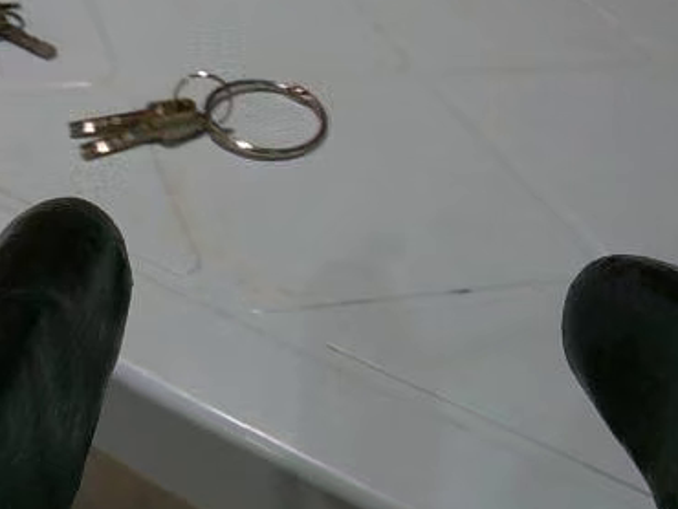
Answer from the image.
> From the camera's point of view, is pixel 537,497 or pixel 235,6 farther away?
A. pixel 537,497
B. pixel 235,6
B
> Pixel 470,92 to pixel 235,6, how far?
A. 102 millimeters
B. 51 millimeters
A
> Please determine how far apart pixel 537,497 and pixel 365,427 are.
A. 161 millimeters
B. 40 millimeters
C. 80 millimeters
B
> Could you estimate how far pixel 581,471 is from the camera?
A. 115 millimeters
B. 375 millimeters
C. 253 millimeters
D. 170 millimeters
D
